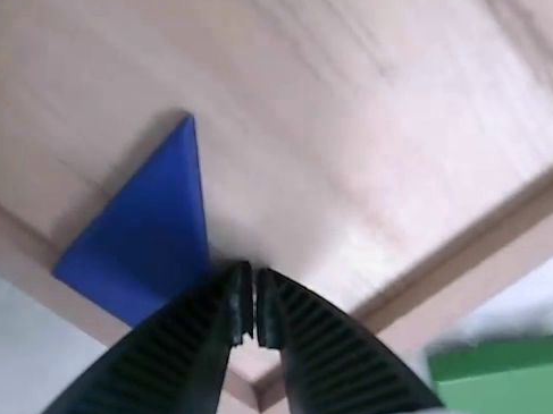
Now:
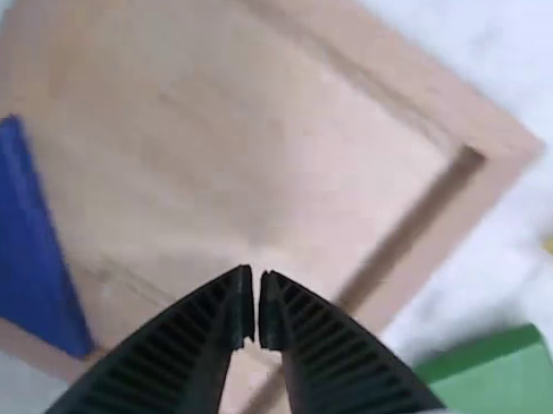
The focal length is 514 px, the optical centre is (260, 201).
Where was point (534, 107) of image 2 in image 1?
out of view
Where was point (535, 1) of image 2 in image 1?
out of view
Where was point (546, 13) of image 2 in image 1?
out of view
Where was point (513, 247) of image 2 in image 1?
out of view
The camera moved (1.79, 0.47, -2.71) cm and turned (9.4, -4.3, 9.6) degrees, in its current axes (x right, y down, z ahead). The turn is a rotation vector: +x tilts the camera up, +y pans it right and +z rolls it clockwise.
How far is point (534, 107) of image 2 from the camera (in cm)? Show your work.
In image 1: out of view, so can't triangulate
Depth ~ 13.2 cm
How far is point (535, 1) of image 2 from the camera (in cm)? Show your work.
In image 1: out of view, so can't triangulate
Depth ~ 12.5 cm
